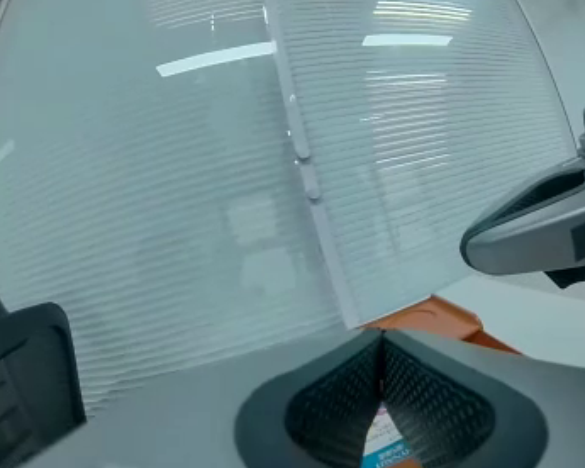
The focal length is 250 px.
The surface at column 365, row 233 sits 61.3 cm from the camera.
The camera's distance to the surface at column 394, row 356 comes out to 9.0 cm.
The camera's distance to the surface at column 212, row 14 comes out to 63.1 cm.
A straight line from the surface at column 545, row 209 to the surface at column 370, row 94 would be 66.3 cm long.
In this image, the depth of the surface at column 409, row 228 is roughly 61.0 cm.
In terms of distance to the camera, between the surface at column 545, row 209 and the surface at column 363, row 121 the larger belongs to the surface at column 363, row 121.
